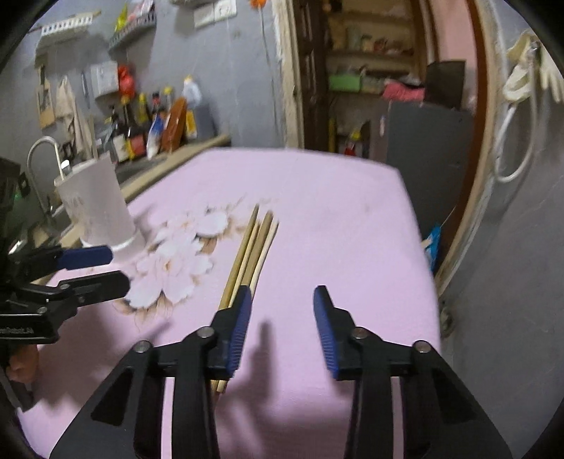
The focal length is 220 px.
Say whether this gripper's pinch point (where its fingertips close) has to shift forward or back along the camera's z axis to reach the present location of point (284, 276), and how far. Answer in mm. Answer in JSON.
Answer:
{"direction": "forward", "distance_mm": 59}

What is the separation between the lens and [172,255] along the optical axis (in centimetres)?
21.8

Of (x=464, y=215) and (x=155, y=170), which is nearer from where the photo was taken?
(x=155, y=170)

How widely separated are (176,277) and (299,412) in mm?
163

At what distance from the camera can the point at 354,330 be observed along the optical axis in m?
0.08

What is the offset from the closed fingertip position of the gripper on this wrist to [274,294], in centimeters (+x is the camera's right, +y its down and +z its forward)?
(-0.6, 1.2, 4.4)

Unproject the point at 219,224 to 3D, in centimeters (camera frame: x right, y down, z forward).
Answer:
(-7.3, -1.4, 25.9)

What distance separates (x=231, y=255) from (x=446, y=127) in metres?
1.10

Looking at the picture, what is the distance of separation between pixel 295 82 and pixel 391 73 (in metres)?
1.35

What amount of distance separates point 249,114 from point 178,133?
250 mm

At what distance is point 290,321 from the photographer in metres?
0.15

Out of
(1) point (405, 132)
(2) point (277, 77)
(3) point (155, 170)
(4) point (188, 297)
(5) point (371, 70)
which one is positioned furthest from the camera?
(5) point (371, 70)

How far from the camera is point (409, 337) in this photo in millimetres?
124

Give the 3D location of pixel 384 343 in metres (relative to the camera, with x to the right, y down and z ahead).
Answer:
(0.040, 0.041, 0.068)

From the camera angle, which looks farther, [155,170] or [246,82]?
[246,82]

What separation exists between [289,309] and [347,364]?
3.87 inches

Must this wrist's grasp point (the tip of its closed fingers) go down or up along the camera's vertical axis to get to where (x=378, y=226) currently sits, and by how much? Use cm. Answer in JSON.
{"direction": "up", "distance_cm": 4.7}

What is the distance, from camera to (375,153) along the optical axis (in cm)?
112.7

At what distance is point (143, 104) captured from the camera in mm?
652

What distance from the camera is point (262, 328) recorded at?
14.9 cm

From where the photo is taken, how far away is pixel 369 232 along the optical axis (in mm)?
222

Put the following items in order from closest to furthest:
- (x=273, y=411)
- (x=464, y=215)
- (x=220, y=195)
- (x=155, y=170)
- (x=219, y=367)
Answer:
(x=219, y=367) < (x=273, y=411) < (x=220, y=195) < (x=155, y=170) < (x=464, y=215)

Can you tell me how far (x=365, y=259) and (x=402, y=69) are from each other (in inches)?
75.08

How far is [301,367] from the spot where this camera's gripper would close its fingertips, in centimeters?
5.2

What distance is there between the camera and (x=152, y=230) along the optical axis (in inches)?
10.58

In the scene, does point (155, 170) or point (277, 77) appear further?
point (277, 77)

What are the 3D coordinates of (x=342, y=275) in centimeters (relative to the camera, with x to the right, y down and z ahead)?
(5.4, 3.4, 18.1)
